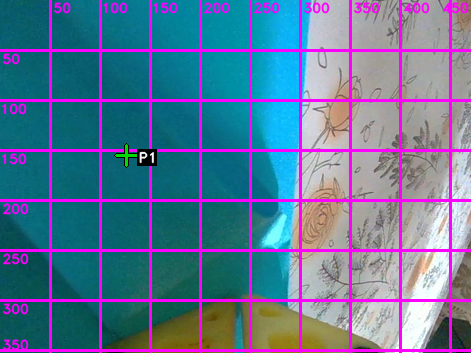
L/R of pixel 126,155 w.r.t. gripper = left
